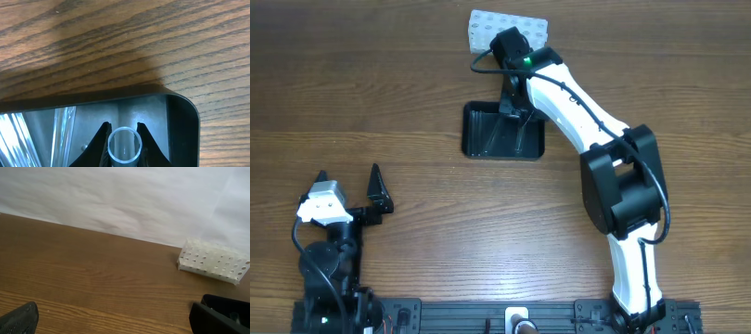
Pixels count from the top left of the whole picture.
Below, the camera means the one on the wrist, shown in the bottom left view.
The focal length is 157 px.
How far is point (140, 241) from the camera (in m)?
0.636
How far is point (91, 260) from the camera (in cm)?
45.7
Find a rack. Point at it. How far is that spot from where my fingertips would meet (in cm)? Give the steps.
Where the fingertips would meet: pixel (112, 312), depth ≈ 9.6 cm
Rack: pixel (212, 261), depth ≈ 45.2 cm
Forward = object depth - fingertip depth = 45.2 - 9.6 = 35.6 cm
Right of the fingertips ≈ 29.2 cm
Down from the fingertips ≈ -1.5 cm
Straight-line distance = sqrt(forward^2 + right^2 + down^2) = sqrt(35.6^2 + 29.2^2 + (-1.5)^2) = 46.1 cm
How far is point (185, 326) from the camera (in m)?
0.310
